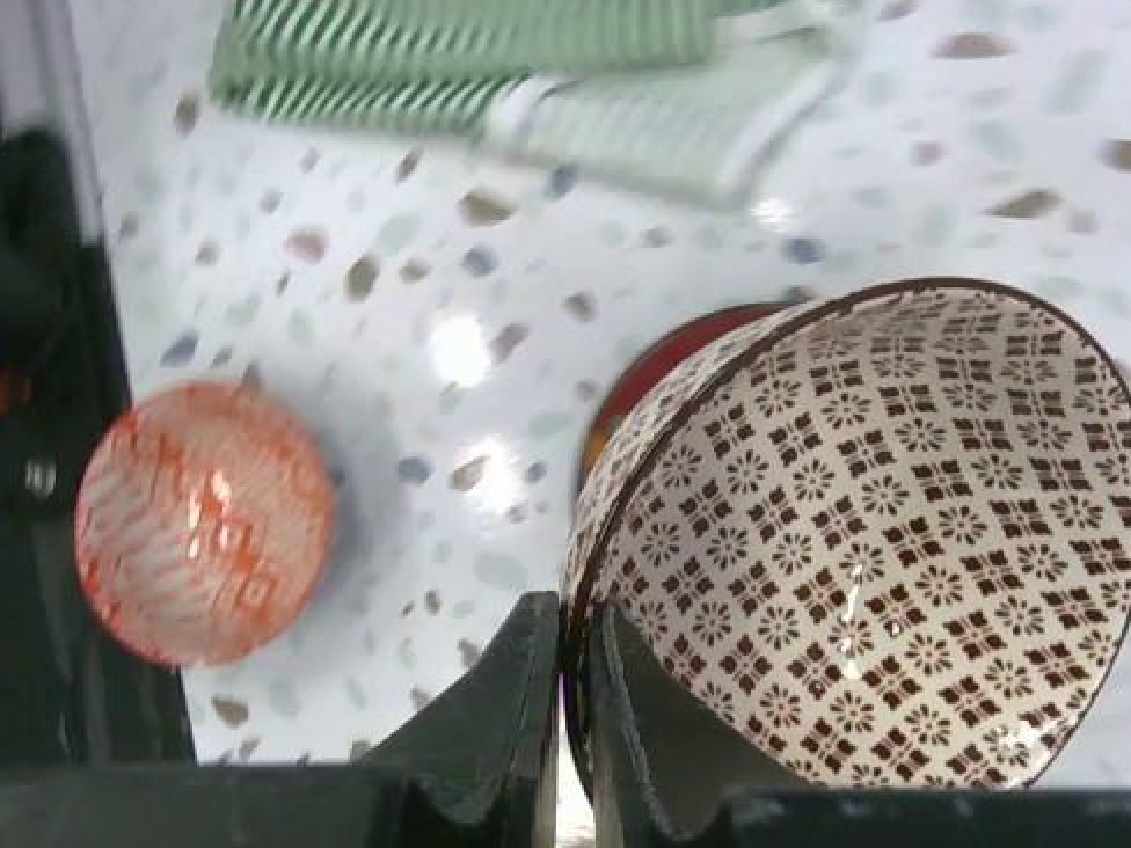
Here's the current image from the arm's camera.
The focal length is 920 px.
Is the orange-and-white patterned bowl @ (207, 499) narrow enough for the jaws at an opening of 60 millimetres? Answer yes or no.
no
In this wrist-camera shot, is the orange-and-white patterned bowl @ (207, 499) to the right or the left of the green-white striped cloth @ (640, 59)?
left
Image-space vertical direction needed to move the orange-and-white patterned bowl @ (207, 499) onto the green-white striped cloth @ (640, 59): up or down?
up
